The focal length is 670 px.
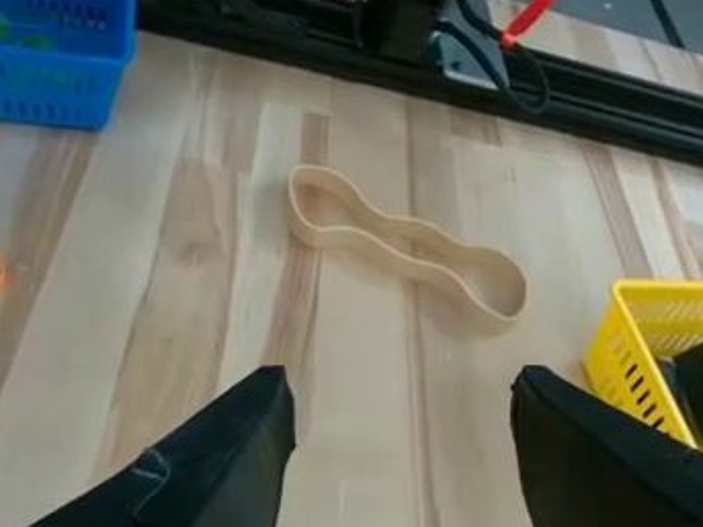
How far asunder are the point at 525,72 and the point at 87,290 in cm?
35.2

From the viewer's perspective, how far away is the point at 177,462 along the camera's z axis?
7.0 centimetres

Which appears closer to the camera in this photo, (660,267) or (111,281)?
(111,281)

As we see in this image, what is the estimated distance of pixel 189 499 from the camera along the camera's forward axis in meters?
0.062

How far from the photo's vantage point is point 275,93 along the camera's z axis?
44.8cm

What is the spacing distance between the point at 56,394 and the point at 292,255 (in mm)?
139

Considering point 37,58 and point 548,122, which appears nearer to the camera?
point 37,58

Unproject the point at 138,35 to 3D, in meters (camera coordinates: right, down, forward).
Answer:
(-0.142, -0.152, 0.448)

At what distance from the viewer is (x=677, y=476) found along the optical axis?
68 mm

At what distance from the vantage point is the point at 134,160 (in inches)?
14.80

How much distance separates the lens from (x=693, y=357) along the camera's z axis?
0.360 m

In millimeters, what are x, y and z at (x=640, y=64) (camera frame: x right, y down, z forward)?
(264, -181, 610)

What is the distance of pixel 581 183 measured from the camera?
1.556 ft

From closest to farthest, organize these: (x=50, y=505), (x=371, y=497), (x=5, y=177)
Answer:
(x=50, y=505) < (x=371, y=497) < (x=5, y=177)

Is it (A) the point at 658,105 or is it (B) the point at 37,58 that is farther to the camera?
(A) the point at 658,105

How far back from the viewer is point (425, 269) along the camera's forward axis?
0.374m

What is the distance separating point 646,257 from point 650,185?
82 mm

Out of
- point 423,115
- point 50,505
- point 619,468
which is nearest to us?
point 619,468

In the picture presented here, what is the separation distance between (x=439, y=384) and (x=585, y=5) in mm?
2786

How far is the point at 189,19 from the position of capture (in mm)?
448

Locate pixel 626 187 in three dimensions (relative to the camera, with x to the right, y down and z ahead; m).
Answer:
(0.201, -0.055, 0.488)

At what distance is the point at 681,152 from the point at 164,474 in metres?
0.544

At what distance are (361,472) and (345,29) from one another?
327 mm
